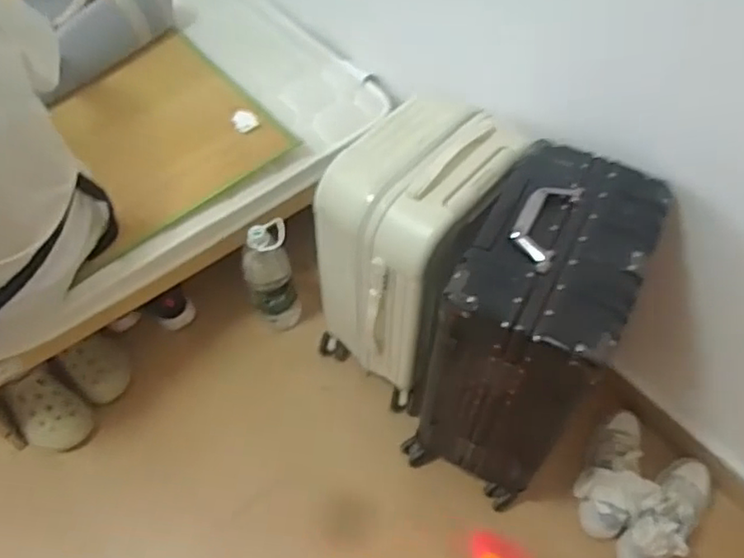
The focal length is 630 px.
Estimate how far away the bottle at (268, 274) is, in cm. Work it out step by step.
Edge pixels: (259, 224), (280, 329)
Real span ≈ 25.0 cm
Apparent span = √((280 - 259)² + (329 - 224)²) = 107 px
Depth = focal length · real span / apparent span = 630 · 25.0 / 107 = 147.2 cm
